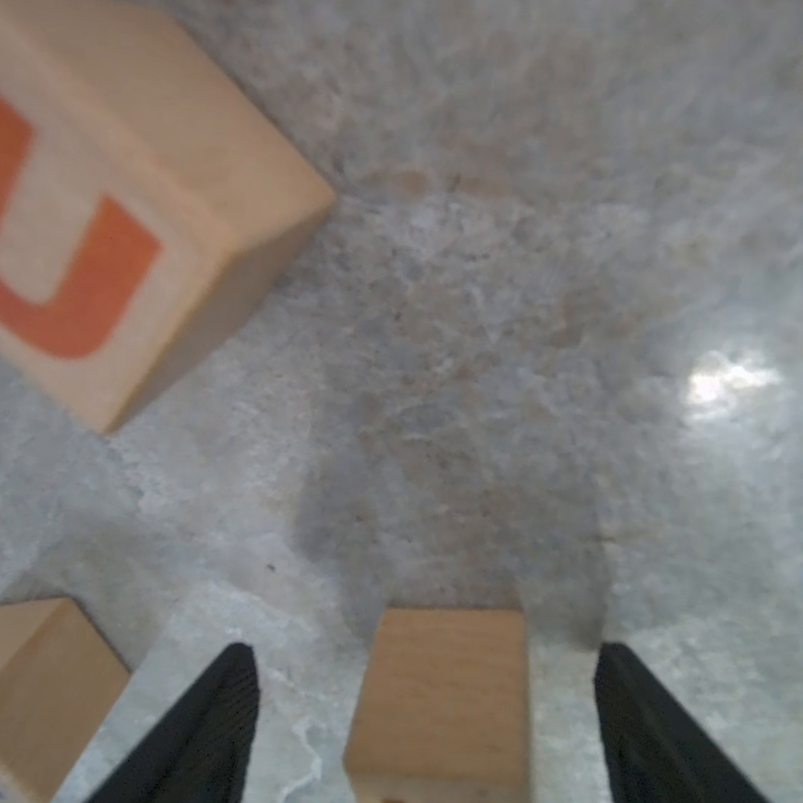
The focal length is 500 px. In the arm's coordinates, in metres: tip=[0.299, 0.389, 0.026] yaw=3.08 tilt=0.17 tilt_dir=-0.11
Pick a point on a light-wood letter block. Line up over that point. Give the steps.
Light-wood letter block: at (442, 695)
Where the gripper would land: (438, 669)
Offset right in the image ≈ 0.002 m
Offset up in the image ≈ 0.003 m
Image right, in the arm's axes = (cos(yaw), sin(yaw)) = (cos(3.08), sin(3.08)) = (-0.998, 0.062)
Image up, in the arm's axes = (-sin(yaw), cos(yaw)) = (-0.062, -0.998)
Move = offset right * image right + offset up * image up = 0.002 * (-0.998, 0.062) + 0.003 * (-0.062, -0.998) = (-0.002, -0.003) m
Target = tip + move = (0.299, 0.389) + (-0.002, -0.003) = (0.297, 0.386) m
Distance to move = sqrt((-0.002)^2 + (-0.003)^2) = 0.004 m
Lined up to begin with (within 0.02 m)? 0.004 < 0.02, so yes
